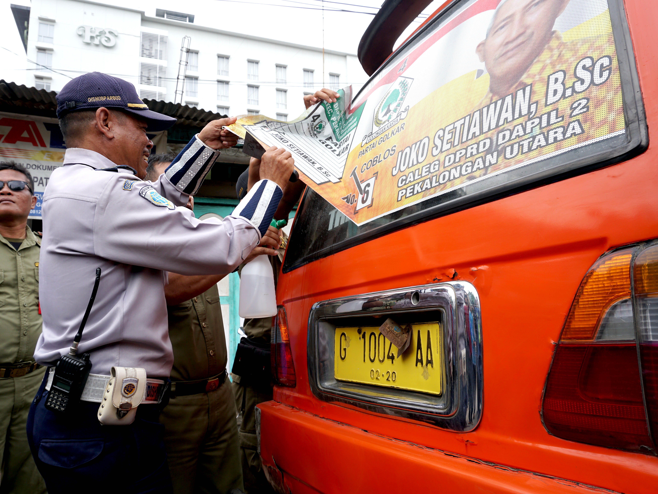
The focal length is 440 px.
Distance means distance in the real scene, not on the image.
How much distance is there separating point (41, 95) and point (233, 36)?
40337mm

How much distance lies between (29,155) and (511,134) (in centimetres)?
643

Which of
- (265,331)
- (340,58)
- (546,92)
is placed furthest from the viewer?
(340,58)

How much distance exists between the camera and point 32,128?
5.70 m

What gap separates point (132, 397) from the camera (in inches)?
50.3

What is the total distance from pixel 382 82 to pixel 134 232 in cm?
99

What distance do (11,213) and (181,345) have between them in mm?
2038

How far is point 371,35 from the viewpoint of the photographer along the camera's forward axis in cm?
194

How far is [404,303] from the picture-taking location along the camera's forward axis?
3.79 feet

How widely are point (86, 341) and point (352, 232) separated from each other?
88 centimetres

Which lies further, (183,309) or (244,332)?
(244,332)

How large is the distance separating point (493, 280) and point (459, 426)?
346 mm

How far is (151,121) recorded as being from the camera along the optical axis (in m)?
1.70

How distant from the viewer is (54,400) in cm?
127

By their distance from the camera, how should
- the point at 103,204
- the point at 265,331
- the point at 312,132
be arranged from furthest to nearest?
the point at 265,331 → the point at 312,132 → the point at 103,204

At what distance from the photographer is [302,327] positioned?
5.49 ft

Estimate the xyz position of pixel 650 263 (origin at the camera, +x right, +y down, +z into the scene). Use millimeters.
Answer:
(516, 27, 693)

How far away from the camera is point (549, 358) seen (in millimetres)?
831

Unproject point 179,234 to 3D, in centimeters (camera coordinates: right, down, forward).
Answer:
(-45, -4, 133)

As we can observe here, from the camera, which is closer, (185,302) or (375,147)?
(375,147)

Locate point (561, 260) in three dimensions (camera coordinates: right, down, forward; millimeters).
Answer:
(438, 25, 817)

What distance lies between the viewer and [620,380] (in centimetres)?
74

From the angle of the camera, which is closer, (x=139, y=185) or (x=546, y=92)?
(x=546, y=92)
